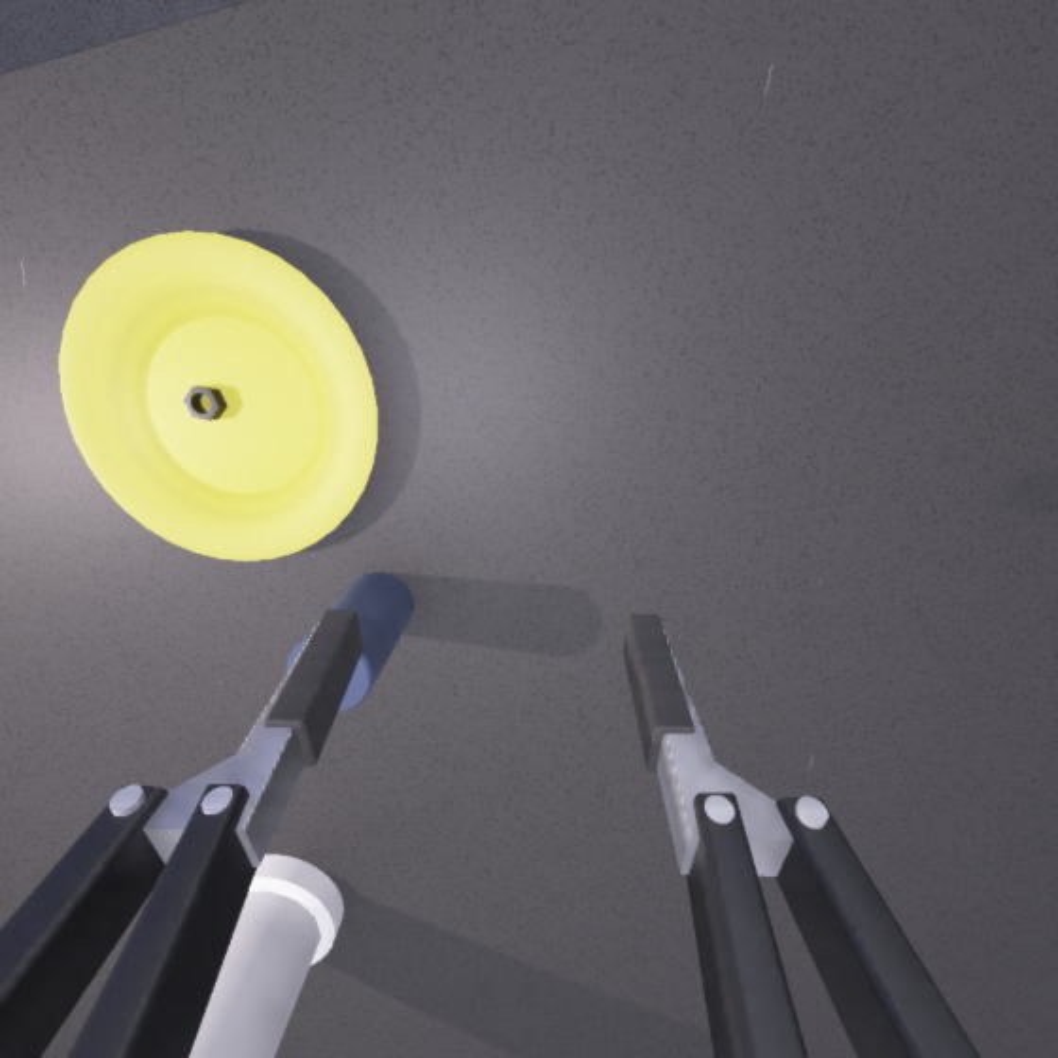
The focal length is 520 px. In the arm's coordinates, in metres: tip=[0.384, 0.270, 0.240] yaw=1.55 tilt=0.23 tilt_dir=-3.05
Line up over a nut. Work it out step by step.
Nut: at (197, 405)
Going straight down, the gripper lands at: (522, 493)
Gap right in the picture ~ -0.170 m
Gap up in the picture ~ 0.046 m
Picture right, in the arm's axes = (cos(yaw), sin(yaw)) = (cos(1.55), sin(1.55)) = (0.021, 1.000)
Picture up, in the arm's axes = (-sin(yaw), cos(yaw)) = (-1.000, 0.021)
Move = gap right * picture right + gap up * picture up = -0.170 * (0.021, 1.000) + 0.046 * (-1.000, 0.021) = (-0.050, -0.169) m
Target = tip + move = (0.384, 0.270) + (-0.050, -0.169) = (0.334, 0.101) m
Length of the move = sqrt((-0.050)**2 + (-0.169)**2) = 0.176 m
Lined up before moving (within 0.02 m)? 0.176 >= 0.02, so no
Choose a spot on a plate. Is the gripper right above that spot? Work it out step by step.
Plate: at (265, 378)
Going straight down, the gripper lands at: (522, 493)
Gap right in the picture ~ -0.134 m
Gap up in the picture ~ 0.059 m
Picture right, in the arm's axes = (cos(yaw), sin(yaw)) = (cos(1.55), sin(1.55)) = (0.021, 1.000)
Picture up, in the arm's axes = (-sin(yaw), cos(yaw)) = (-1.000, 0.021)
Move = gap right * picture right + gap up * picture up = -0.134 * (0.021, 1.000) + 0.059 * (-1.000, 0.021) = (-0.062, -0.133) m
Target = tip + move = (0.384, 0.270) + (-0.062, -0.133) = (0.322, 0.137) m
Length of the move = sqrt((-0.062)**2 + (-0.133)**2) = 0.147 m
Lined up (within 0.02 m)? 0.147 >= 0.02, so no
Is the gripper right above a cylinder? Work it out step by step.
Cylinder: at (378, 624)
Going straight down, the gripper lands at: (522, 493)
Gap right in the picture ~ -0.068 m
Gap up in the picture ~ -0.055 m
Picture right, in the arm's axes = (cos(yaw), sin(yaw)) = (cos(1.55), sin(1.55)) = (0.021, 1.000)
Picture up, in the arm's axes = (-sin(yaw), cos(yaw)) = (-1.000, 0.021)
Move = gap right * picture right + gap up * picture up = -0.068 * (0.021, 1.000) + (-0.055) * (-1.000, 0.021) = (0.054, -0.069) m
Target = tip + move = (0.384, 0.270) + (0.054, -0.069) = (0.438, 0.201) m
Length of the move = sqrt(0.054**2 + (-0.069)**2) = 0.088 m
Lined up (within 0.02 m)? 0.088 >= 0.02, so no
